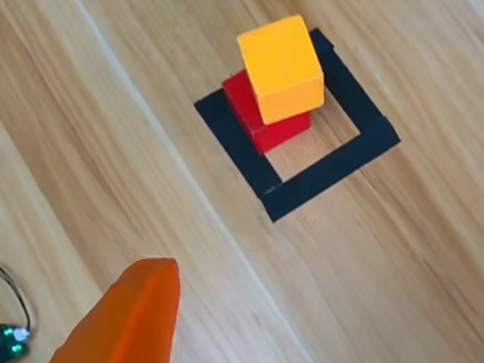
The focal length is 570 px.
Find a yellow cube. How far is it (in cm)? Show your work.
Location: (280, 54)
Endpoints: (269, 25), (298, 113)
Span in pixels = √((298 − 269)² + (113 − 25)²) = 93 px
Real span ≈ 5.0 cm
Distance = focal length × real span ÷ span in pixels = 570 × 5.0 ÷ 93 = 30.6 cm
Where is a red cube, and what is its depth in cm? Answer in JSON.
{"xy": [270, 136], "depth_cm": 36.7}
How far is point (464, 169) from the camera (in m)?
0.377
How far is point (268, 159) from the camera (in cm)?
38.1
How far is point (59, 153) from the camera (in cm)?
38.6
